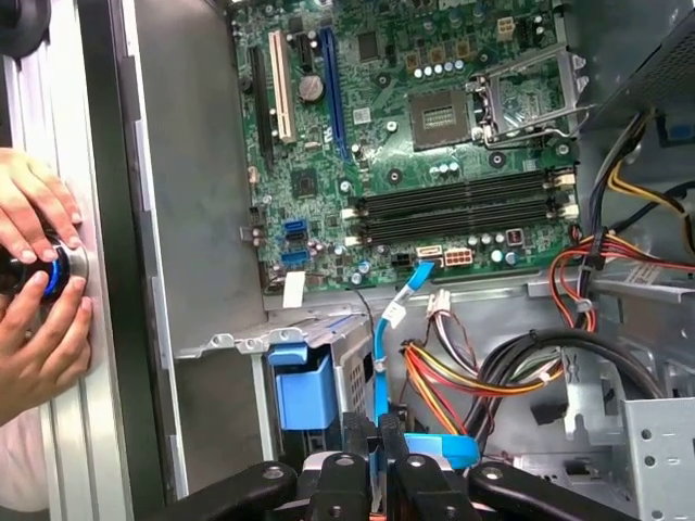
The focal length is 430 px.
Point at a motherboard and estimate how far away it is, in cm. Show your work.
Location: (380, 174)
Opposite edges: (247, 148), (534, 127)
Span in the image = sqrt((534 - 247)**2 + (148 - 127)**2) = 288 px
Real span ~ 22.1 cm
Depth = focal length * real span / span in the image = 430 * 22.1 / 288 = 33.0 cm
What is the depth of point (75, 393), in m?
0.425
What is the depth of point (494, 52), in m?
0.307
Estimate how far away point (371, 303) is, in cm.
34.1
